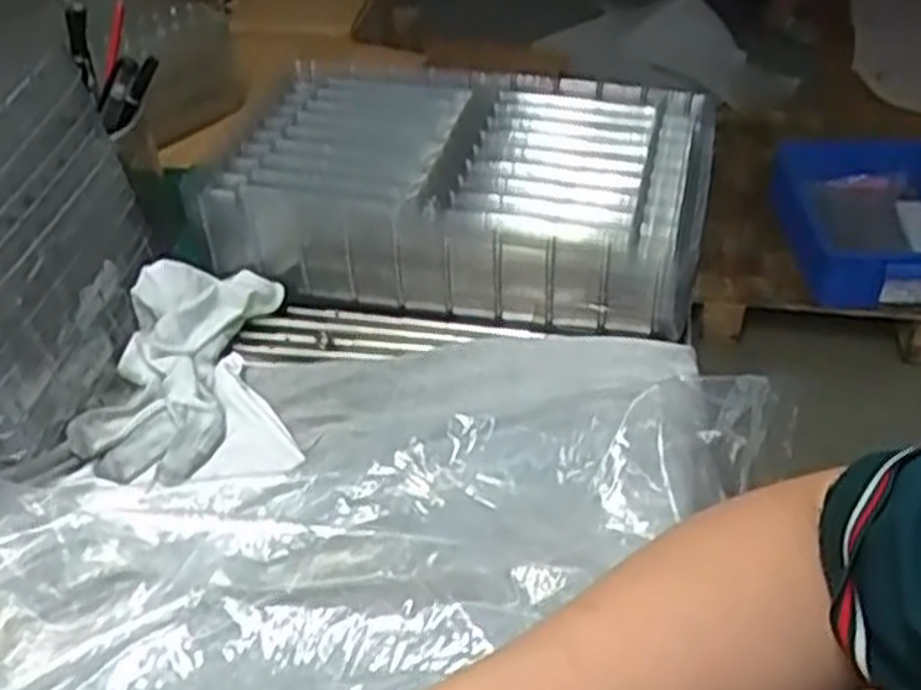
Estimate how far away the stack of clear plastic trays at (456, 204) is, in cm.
60.2
